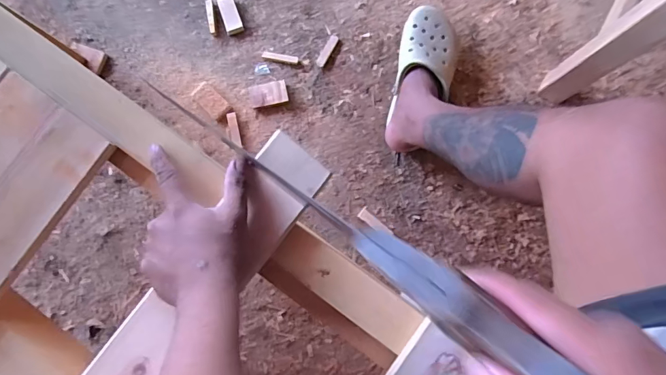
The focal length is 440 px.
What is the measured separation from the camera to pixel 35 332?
47.3 centimetres

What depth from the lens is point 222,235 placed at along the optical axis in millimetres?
408

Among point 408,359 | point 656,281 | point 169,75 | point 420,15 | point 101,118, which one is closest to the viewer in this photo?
point 656,281

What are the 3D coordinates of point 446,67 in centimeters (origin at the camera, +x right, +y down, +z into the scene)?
(21.9, -23.2, 84.5)

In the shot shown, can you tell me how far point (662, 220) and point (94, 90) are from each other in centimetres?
57.0

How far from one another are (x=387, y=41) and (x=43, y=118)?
0.658 metres

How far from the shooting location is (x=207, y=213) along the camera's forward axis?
417 millimetres

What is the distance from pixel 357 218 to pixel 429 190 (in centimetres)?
15.5

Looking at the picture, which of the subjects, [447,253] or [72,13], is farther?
[72,13]

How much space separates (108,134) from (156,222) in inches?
5.27

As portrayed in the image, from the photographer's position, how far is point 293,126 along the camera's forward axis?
0.883 meters

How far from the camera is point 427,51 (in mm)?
831

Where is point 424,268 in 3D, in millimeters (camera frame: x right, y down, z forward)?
(51, 45, 245)

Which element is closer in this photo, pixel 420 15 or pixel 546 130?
pixel 546 130

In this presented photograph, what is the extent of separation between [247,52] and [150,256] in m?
0.602

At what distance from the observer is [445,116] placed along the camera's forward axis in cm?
67.2

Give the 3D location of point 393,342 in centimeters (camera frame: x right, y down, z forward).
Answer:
(6.2, 15.9, 45.6)

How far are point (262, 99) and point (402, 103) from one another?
0.282 meters

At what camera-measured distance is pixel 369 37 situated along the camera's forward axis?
2.996 ft

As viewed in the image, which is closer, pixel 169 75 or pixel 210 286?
pixel 210 286

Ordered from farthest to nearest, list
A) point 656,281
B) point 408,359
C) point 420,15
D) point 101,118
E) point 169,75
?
1. point 169,75
2. point 420,15
3. point 101,118
4. point 408,359
5. point 656,281

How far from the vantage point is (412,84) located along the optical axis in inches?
30.94

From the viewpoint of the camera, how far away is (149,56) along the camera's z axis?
3.047 feet
